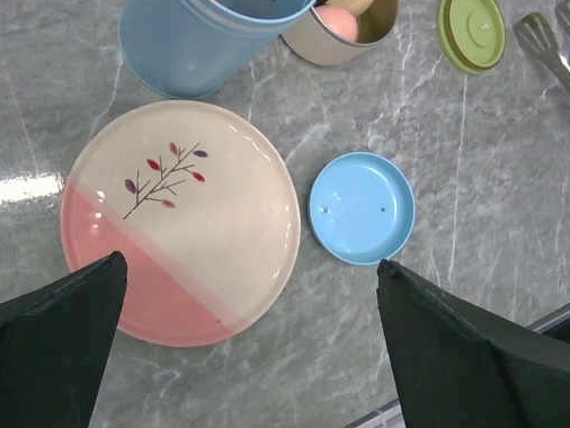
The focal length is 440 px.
**Question:** what depth is the surface at 145,302 at
[millimetres] No need to be exact. Answer in a sentence.
**Answer:** The surface at 145,302 lies at roughly 356 mm from the camera.

**Question:** what depth is the surface at 7,350 at
[millimetres] No need to be exact. Answer in a sentence.
**Answer:** The surface at 7,350 lies at roughly 80 mm from the camera.

**Question:** what depth is the surface at 178,388 at
[millimetres] No need to be exact. Answer in a sentence.
**Answer:** The surface at 178,388 lies at roughly 375 mm from the camera.

**Question:** what depth is the surface at 432,176 at
[millimetres] No need to be exact. Answer in a sentence.
**Answer:** The surface at 432,176 lies at roughly 537 mm from the camera.

**Question:** what depth is the surface at 41,104 at
[millimetres] No need to be exact. Answer in a sentence.
**Answer:** The surface at 41,104 lies at roughly 334 mm from the camera.

